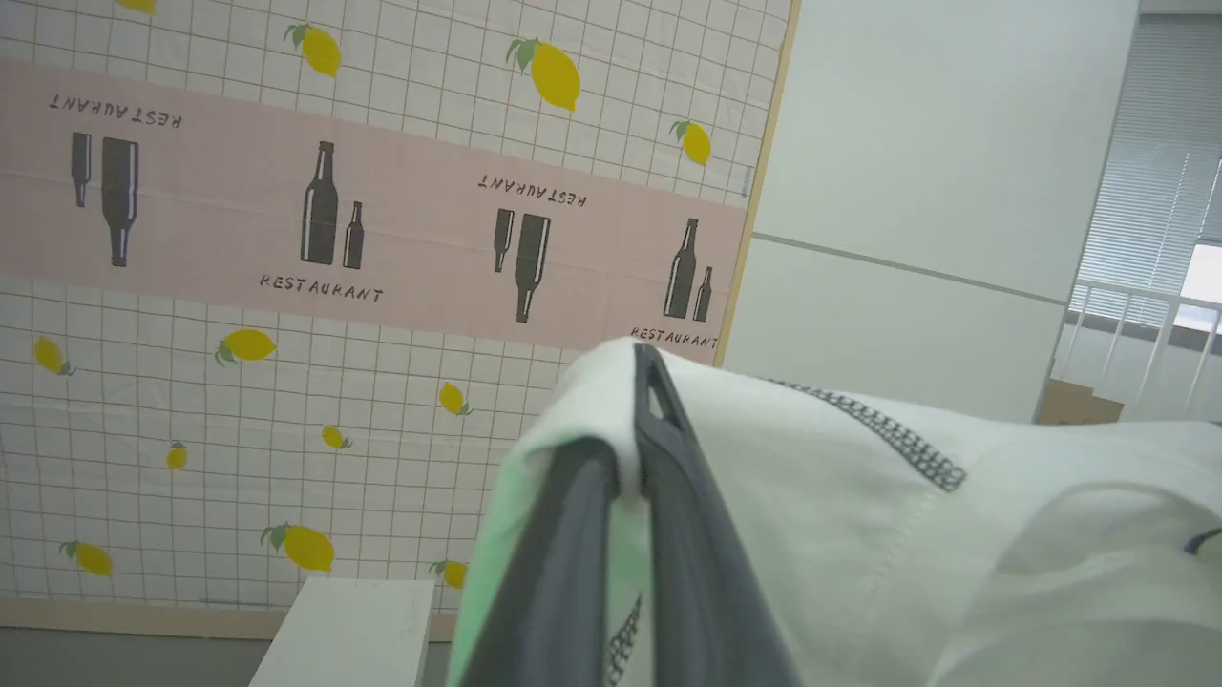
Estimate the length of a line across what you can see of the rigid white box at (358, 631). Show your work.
Actual size ≈ 22.4 cm
Endpoints: (278, 631), (429, 631)
Size in the image = 429 − 278 = 151 px
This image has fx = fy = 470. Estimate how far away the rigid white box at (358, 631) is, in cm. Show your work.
Depth = focal length × actual size / size in the image = 470 × 22.4 / 151 = 69.7 cm
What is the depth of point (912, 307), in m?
1.18
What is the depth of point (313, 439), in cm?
75.9
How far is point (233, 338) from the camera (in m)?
0.70
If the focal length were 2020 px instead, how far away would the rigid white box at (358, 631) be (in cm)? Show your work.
Depth = focal length × actual size / size in the image = 2020 × 22.4 / 151 = 299.7 cm
